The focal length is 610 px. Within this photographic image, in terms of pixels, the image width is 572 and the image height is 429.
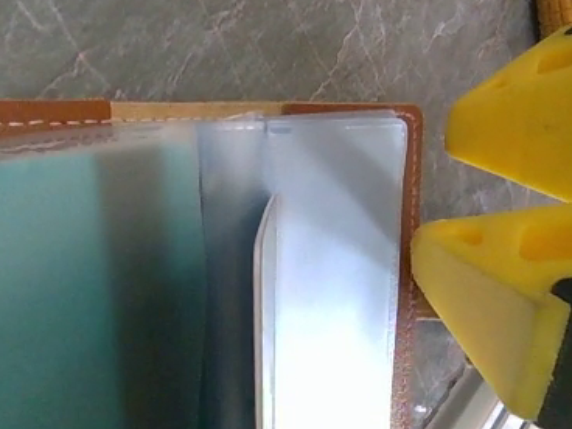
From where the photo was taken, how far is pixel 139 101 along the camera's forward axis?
101 mm

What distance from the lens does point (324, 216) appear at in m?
0.132

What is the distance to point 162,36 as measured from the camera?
104mm

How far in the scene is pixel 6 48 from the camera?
8.3 cm

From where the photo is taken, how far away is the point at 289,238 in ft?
0.406

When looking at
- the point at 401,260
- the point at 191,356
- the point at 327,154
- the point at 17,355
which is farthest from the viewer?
the point at 401,260

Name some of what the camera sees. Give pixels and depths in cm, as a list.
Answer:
- thin pale-grey plastic credit card [265,319]: 11.7 cm

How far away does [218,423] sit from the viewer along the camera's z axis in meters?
0.111

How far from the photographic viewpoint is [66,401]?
8.5 cm

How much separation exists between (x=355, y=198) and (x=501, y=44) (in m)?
0.114

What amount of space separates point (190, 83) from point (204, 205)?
0.022 m

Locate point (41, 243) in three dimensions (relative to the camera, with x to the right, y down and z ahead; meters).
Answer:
(-0.033, 0.004, 0.080)

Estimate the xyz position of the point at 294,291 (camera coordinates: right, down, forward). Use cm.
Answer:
(0.2, 1.6, 12.7)

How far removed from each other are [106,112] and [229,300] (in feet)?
0.130

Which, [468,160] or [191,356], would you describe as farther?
[468,160]

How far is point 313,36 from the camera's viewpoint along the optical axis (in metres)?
0.136

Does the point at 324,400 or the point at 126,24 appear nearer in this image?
the point at 126,24
